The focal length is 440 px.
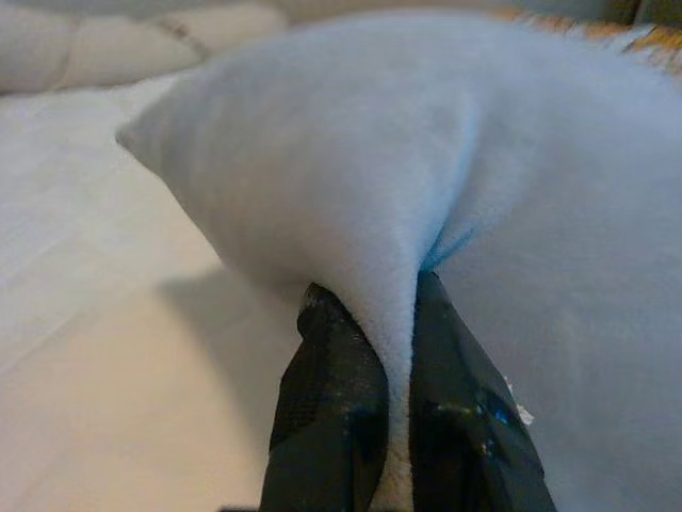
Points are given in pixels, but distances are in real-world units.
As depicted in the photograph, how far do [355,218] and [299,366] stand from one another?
28 mm

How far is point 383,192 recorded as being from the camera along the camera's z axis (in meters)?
0.08

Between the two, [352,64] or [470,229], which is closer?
[470,229]

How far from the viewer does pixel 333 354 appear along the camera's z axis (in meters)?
0.06

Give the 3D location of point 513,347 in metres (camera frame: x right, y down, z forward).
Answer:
(0.037, 0.020, 0.095)

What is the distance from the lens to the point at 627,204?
0.11 metres

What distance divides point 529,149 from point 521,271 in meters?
0.04

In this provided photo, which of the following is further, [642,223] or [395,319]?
[642,223]

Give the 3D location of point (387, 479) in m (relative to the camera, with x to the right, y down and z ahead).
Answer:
(0.007, 0.034, 0.067)

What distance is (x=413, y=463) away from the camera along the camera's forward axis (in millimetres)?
63

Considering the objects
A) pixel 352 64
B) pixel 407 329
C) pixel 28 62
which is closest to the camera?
pixel 407 329

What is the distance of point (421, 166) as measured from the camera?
0.09m

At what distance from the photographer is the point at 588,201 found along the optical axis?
109mm

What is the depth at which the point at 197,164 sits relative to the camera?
158mm

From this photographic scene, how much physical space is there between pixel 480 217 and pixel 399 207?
0.03m

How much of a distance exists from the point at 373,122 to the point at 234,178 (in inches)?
1.87

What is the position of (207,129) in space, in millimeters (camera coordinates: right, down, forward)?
(-49, -45, 156)

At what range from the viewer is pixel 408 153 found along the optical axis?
0.09 m

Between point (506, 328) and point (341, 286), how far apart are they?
0.147 ft

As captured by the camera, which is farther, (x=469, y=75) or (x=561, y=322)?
(x=469, y=75)

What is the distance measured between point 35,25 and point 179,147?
92.0 centimetres

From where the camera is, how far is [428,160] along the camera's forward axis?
0.10 meters

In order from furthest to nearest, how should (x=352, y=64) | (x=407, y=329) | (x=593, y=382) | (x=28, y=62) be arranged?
(x=28, y=62), (x=352, y=64), (x=593, y=382), (x=407, y=329)
